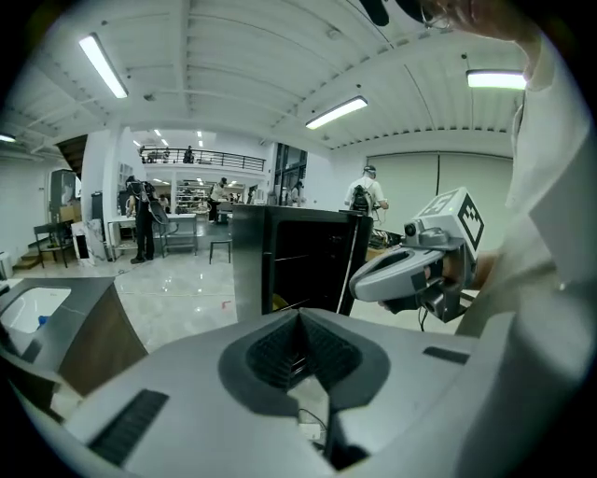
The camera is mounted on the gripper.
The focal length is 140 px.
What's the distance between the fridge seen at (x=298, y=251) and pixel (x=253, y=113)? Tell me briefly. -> Estimated: 3111 mm.
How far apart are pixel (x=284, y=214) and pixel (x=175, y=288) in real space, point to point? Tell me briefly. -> Around 1910 mm.
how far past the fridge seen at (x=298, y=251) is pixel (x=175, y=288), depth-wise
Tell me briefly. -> Pixel (x=175, y=288) is 822 mm farther back.
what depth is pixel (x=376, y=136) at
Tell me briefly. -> Around 2591 mm.
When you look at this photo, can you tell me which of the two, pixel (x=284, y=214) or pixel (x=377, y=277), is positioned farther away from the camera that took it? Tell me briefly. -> pixel (x=284, y=214)
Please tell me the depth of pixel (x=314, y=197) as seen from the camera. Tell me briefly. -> Roughly 4278 mm.
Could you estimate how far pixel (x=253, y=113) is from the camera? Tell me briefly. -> That's 2149 mm.
